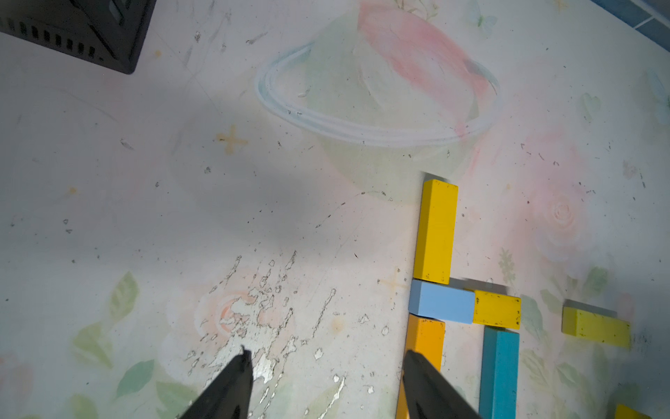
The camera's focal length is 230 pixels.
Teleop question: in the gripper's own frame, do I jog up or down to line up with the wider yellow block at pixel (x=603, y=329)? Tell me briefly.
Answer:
You'd move down.
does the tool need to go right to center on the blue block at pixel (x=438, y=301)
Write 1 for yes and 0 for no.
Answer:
1
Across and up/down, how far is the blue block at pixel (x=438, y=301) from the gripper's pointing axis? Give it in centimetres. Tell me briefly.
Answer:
Shift 10.0 centimeters right and 6.8 centimeters down.
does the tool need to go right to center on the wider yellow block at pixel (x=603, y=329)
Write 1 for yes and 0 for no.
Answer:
1
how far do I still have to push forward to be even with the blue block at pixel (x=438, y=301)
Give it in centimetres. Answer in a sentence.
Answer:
The gripper's remaining advance to be level with the blue block at pixel (x=438, y=301) is 9.7 centimeters.
